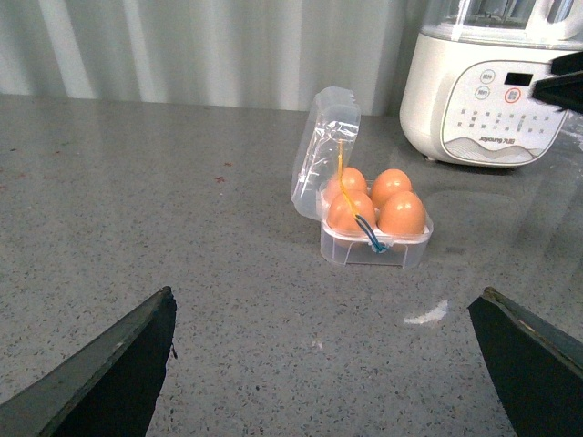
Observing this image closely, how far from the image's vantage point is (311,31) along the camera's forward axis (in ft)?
2.225

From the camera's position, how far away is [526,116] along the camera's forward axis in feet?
1.537

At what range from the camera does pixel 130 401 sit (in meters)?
0.077

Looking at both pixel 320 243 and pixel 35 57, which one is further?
pixel 35 57

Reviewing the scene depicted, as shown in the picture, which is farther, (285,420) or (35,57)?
(35,57)

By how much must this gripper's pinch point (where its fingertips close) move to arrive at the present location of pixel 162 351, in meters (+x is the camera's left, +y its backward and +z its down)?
(0.041, 0.010, 0.011)

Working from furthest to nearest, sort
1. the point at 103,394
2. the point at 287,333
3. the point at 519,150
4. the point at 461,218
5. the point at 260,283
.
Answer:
the point at 519,150 → the point at 461,218 → the point at 260,283 → the point at 287,333 → the point at 103,394

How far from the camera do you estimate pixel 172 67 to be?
71.8cm

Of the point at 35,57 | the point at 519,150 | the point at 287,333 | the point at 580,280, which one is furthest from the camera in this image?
the point at 35,57

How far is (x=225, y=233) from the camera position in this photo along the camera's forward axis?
0.364 metres

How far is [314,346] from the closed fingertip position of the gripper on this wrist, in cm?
16.6

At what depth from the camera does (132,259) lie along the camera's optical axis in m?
0.324

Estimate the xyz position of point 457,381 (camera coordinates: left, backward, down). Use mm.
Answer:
(-109, -236, 103)

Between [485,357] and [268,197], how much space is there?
1.155ft

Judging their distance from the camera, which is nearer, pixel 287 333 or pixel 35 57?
pixel 287 333

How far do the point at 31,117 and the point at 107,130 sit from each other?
0.166 m

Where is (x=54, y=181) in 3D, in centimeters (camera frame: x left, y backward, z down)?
(29.0, -44.1, -5.2)

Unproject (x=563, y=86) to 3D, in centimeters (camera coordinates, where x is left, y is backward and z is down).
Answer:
(-18.4, -24.4, -9.3)

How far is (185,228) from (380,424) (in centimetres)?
25.1

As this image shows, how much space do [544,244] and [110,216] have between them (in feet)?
1.503

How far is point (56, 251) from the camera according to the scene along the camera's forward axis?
1.078 ft

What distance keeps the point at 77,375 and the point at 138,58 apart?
30.68 inches

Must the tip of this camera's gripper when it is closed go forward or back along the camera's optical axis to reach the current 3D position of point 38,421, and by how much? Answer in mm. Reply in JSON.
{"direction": "back", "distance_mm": 45}

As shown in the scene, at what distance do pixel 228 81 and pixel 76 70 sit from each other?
0.306 m

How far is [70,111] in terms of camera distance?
0.685 meters

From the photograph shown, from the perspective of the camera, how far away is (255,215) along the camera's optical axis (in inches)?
15.61

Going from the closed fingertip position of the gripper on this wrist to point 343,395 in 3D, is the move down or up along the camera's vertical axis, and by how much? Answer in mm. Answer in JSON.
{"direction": "down", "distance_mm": 85}
